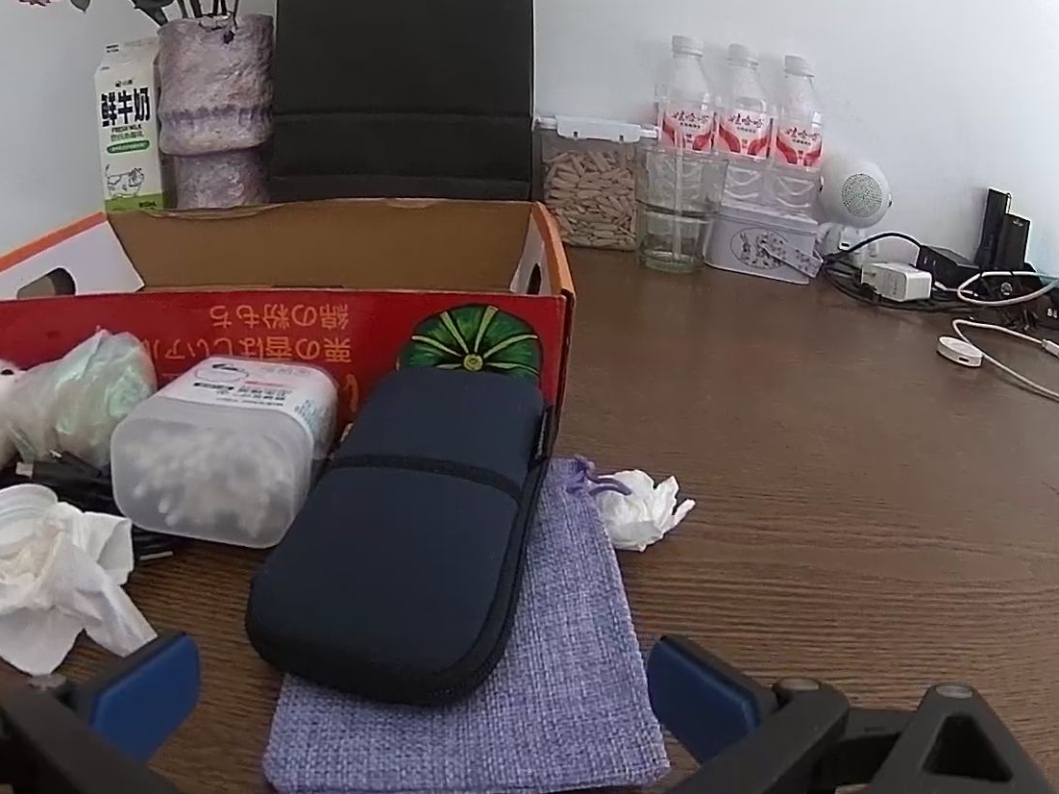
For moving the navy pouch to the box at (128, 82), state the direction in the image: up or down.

Up

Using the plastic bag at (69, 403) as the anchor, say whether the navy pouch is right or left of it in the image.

Right

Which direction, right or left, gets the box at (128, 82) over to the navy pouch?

Right

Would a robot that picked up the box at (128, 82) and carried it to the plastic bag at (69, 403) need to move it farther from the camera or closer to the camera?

Closer

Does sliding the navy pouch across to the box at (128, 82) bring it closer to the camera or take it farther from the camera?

Farther

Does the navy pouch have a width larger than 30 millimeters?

Yes

